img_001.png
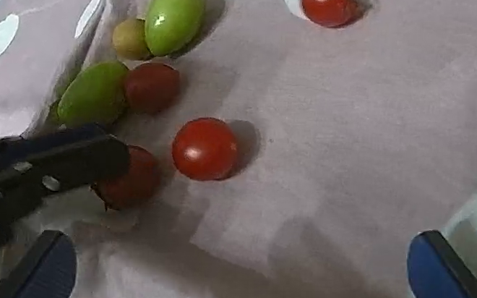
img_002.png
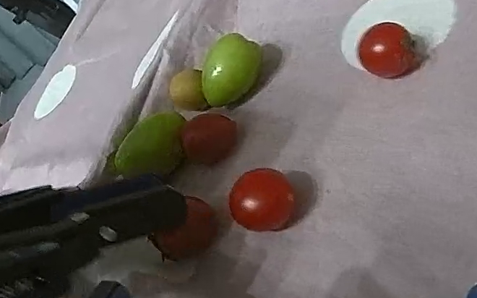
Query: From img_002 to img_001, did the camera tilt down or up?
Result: down
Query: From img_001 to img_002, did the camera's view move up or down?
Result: up
